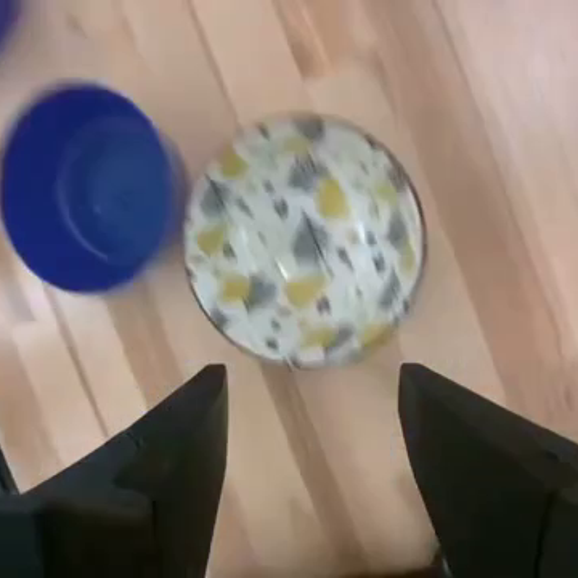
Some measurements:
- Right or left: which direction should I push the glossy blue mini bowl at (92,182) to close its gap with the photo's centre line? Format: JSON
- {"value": "right"}
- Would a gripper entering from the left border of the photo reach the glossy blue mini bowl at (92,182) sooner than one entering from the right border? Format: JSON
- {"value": "yes"}
